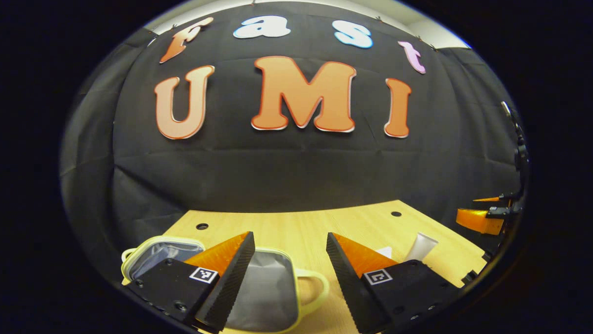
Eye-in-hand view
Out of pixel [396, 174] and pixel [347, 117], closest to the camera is pixel [347, 117].
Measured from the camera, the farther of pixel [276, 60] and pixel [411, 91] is pixel [411, 91].
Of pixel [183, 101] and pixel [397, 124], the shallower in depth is pixel [183, 101].
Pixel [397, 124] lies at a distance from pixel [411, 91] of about 26.2 cm.
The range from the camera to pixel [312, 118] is 56.2 cm.
